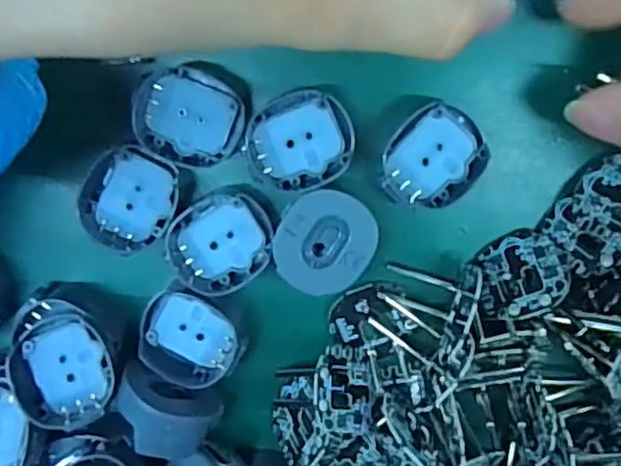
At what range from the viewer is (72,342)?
6.80 inches

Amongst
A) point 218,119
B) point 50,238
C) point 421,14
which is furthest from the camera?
point 50,238

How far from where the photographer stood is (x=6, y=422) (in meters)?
0.18

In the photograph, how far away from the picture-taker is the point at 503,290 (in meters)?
0.17

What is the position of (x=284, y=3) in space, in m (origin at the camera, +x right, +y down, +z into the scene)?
(-0.004, -0.039, 0.106)

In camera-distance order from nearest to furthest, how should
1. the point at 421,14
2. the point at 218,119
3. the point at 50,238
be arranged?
the point at 421,14 → the point at 218,119 → the point at 50,238

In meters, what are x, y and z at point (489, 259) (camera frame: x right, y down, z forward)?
(0.049, 0.007, 0.177)

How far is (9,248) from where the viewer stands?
18.3 centimetres

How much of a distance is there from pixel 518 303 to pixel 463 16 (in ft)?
0.26

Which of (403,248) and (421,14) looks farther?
(403,248)

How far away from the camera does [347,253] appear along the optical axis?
0.549 ft

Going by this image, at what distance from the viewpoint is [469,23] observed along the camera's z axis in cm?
12.7

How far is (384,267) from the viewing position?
181 mm

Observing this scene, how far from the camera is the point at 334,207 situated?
0.538ft

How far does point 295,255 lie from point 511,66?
0.08 m

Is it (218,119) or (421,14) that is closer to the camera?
(421,14)

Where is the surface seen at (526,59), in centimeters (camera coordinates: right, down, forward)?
(6.0, -4.9, 17.5)

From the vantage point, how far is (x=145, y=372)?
0.577 ft

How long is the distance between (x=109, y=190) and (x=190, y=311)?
0.131 ft

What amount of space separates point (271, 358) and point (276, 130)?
0.220ft

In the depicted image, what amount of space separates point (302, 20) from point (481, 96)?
86 millimetres

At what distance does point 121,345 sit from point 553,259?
0.12m
